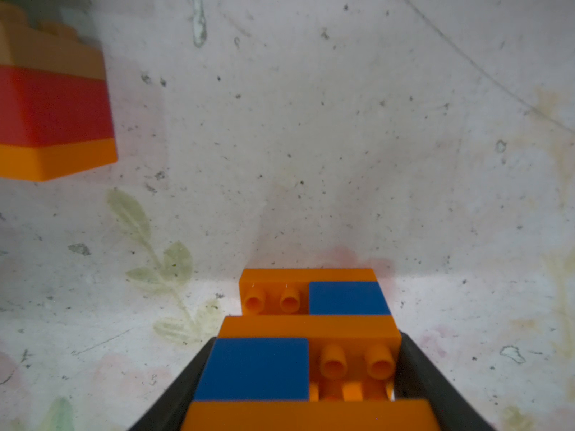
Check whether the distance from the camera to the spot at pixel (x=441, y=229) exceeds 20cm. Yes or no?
no
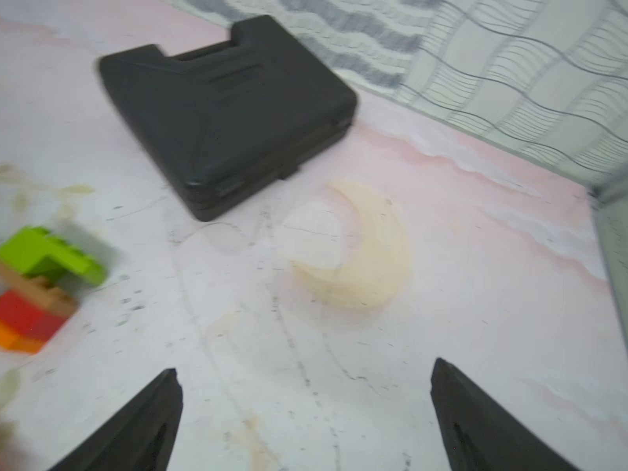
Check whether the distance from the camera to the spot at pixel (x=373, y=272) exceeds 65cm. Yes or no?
no
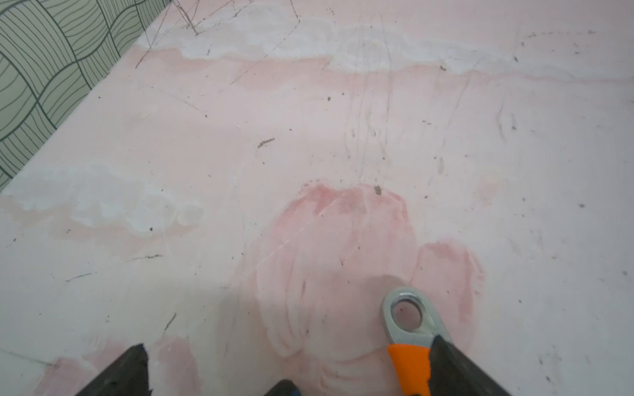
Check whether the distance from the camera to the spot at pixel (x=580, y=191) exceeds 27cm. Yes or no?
no
